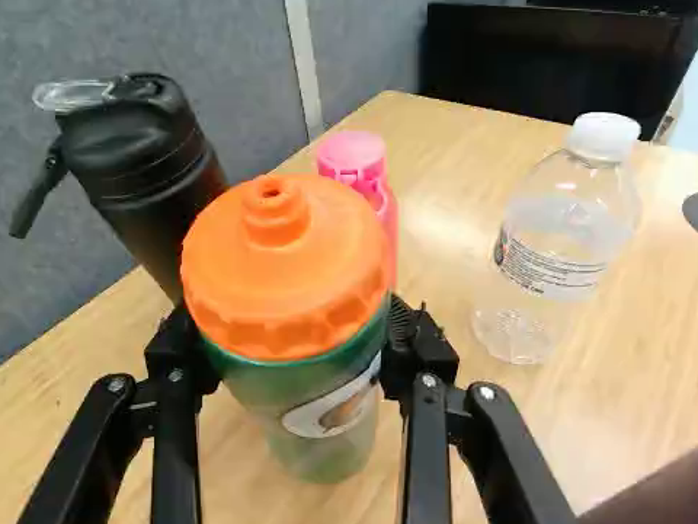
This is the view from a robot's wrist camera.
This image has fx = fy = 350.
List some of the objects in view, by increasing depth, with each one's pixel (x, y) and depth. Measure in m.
1. black water bottle: [135, 144], 0.160 m
2. clear plastic water bottle: [562, 229], 0.194 m
3. pink bottle: [356, 159], 0.232 m

